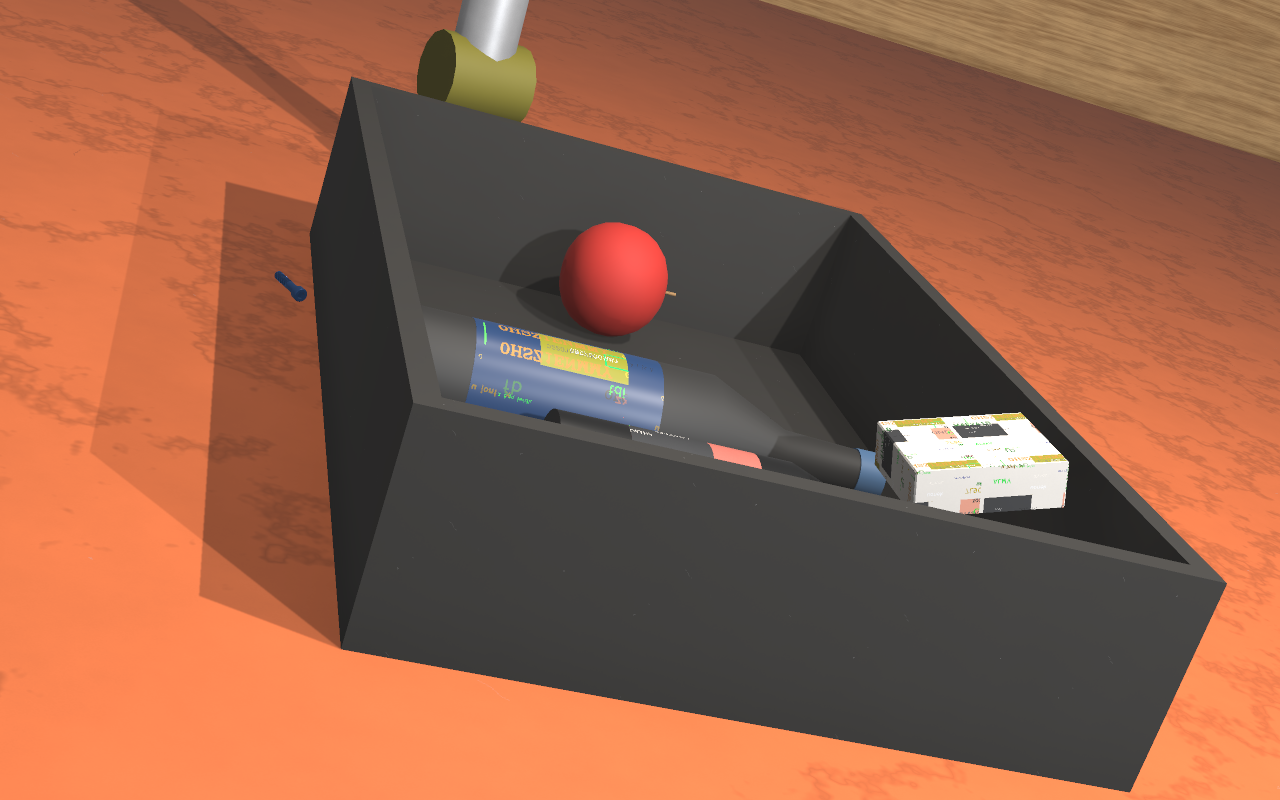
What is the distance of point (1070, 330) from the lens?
6.042 feet

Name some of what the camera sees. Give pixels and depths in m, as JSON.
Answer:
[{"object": "bolt", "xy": [293, 288], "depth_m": 1.213}]

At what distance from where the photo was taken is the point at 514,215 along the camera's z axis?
4.486ft

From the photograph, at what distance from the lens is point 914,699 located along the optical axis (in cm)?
88.1

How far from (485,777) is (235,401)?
13.91 inches

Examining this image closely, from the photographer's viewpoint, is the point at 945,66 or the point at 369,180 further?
the point at 945,66

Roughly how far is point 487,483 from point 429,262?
595mm

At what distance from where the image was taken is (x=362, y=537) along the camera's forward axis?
2.709ft

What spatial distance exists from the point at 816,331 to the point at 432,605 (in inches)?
26.41

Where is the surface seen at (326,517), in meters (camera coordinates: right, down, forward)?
(-0.157, 0.059, 0.932)

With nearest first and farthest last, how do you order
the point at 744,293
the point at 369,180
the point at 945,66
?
the point at 369,180, the point at 744,293, the point at 945,66

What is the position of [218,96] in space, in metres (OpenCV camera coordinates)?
(-0.372, -0.268, 1.647)

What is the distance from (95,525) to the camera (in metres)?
0.850

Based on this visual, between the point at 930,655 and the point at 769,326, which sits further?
the point at 769,326

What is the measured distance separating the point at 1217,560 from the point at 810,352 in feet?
1.100

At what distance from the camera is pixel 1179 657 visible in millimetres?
901

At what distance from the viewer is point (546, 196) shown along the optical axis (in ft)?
4.483

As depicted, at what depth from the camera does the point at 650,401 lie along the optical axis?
1041 millimetres
